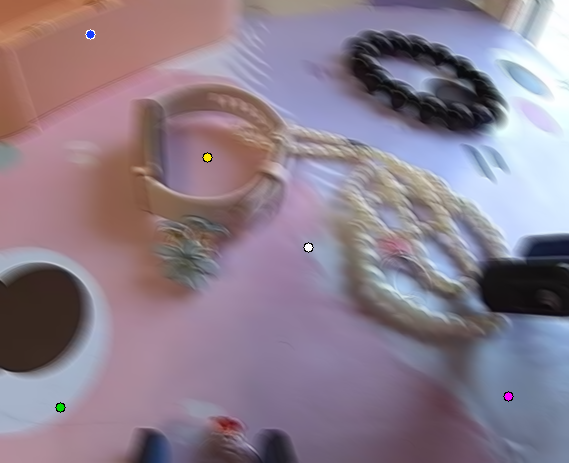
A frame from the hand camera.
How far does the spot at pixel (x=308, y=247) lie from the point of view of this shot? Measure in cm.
16.5 centimetres.
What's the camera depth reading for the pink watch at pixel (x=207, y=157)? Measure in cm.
18.5 centimetres.
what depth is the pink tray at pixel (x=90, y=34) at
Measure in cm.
17.8 centimetres.
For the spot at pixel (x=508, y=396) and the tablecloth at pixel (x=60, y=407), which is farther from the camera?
The spot at pixel (x=508, y=396).
